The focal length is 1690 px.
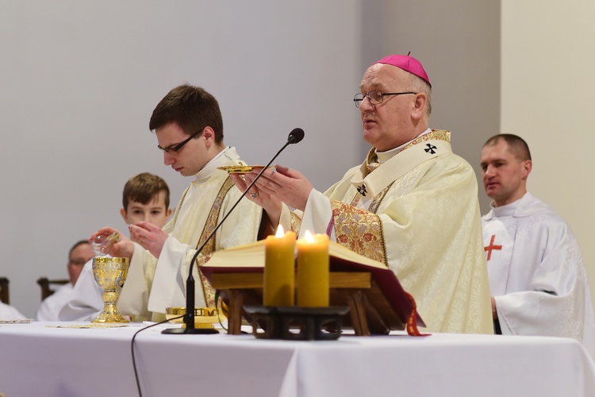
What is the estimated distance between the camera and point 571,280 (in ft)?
36.9

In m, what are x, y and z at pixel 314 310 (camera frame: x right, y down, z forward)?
(0.04, 0.24, 3.58)

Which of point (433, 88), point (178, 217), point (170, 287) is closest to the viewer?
point (170, 287)

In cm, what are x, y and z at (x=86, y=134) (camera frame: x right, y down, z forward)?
(-191, -58, 1526)

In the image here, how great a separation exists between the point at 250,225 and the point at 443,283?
1.63m

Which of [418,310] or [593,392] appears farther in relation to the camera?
[418,310]

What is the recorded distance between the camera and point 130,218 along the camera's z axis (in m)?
11.1

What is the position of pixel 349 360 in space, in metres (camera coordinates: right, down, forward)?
(0.11, 0.33, 3.48)

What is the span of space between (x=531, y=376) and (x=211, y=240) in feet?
15.2

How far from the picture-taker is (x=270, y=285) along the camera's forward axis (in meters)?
3.77

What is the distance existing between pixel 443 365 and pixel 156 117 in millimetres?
5199

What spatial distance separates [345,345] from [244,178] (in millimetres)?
3167

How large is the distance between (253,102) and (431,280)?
9655 mm

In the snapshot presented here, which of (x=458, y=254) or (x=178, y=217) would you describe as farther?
(x=178, y=217)

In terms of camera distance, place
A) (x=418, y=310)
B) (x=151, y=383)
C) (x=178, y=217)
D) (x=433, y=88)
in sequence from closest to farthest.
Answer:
(x=151, y=383)
(x=418, y=310)
(x=178, y=217)
(x=433, y=88)

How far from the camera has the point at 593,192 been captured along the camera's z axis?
13102 mm

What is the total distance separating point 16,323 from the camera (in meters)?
6.33

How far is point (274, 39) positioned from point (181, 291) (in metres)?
9.01

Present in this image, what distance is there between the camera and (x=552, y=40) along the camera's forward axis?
45.1 ft

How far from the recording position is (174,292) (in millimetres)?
7992

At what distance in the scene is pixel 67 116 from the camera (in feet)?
49.9

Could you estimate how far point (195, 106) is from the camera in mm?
8859

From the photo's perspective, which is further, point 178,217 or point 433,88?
point 433,88
